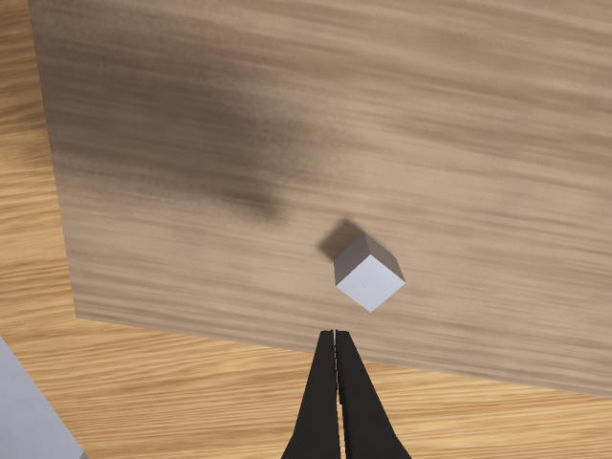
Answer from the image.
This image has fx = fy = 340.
Seen from the camera, of the point at (491, 287) and the point at (151, 88) the further one is the point at (491, 287).
From where the picture was taken, the cube near (367, 273) is about 16 centimeters away.
The depth at the point at (143, 198) is 18 centimeters.
